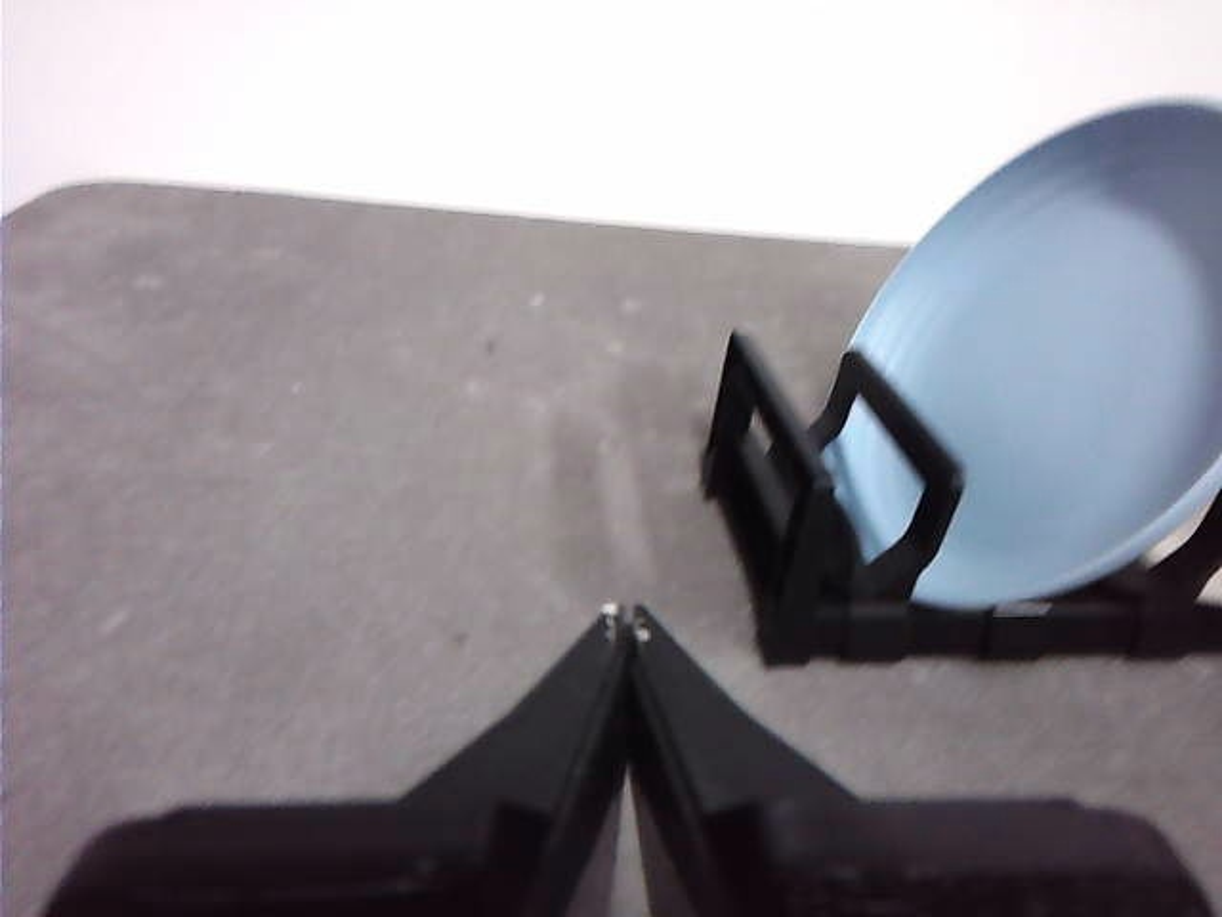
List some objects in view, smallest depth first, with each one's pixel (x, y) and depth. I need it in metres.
black dish rack: [814, 595]; 0.300 m
light blue plate: [1058, 329]; 0.344 m

